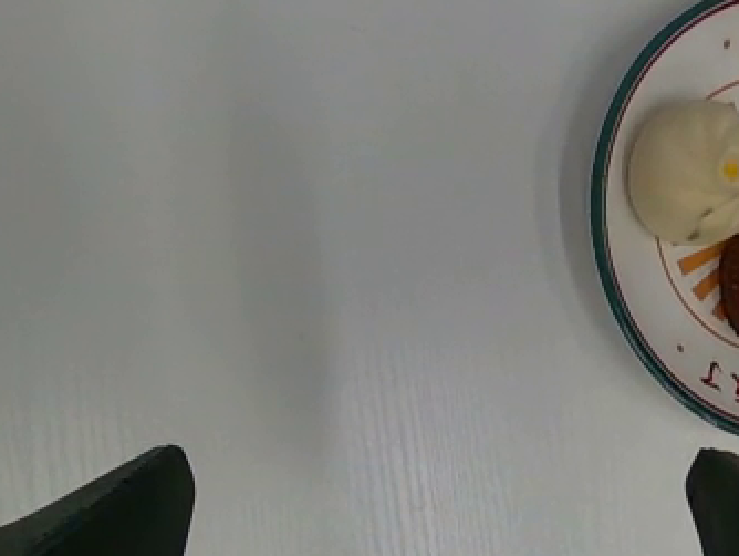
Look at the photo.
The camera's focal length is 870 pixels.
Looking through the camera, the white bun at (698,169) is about 33 centimetres away.
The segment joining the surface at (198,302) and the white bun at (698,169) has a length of 20 centimetres.
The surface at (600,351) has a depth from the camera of 36 centimetres.
